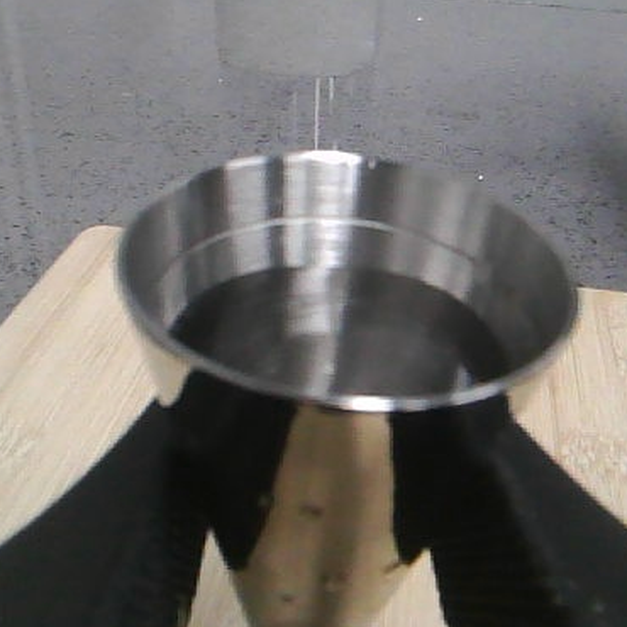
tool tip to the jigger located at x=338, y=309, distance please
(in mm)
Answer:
19 mm
